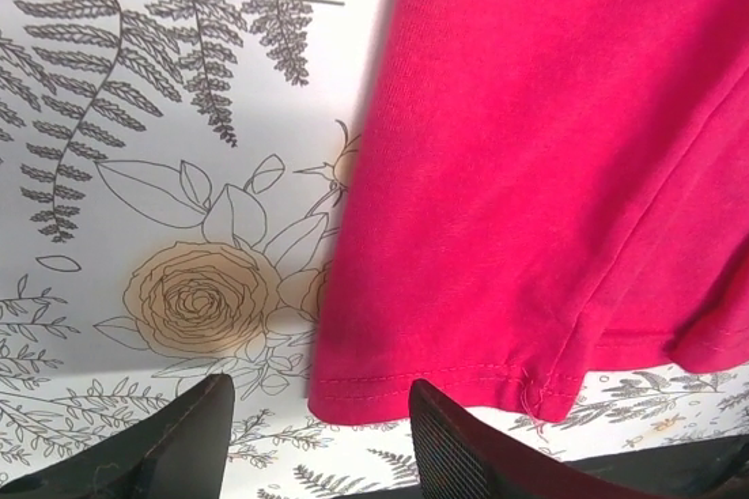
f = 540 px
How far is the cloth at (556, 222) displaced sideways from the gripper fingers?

right by 65 millimeters

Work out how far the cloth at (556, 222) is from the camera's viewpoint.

144 millimeters

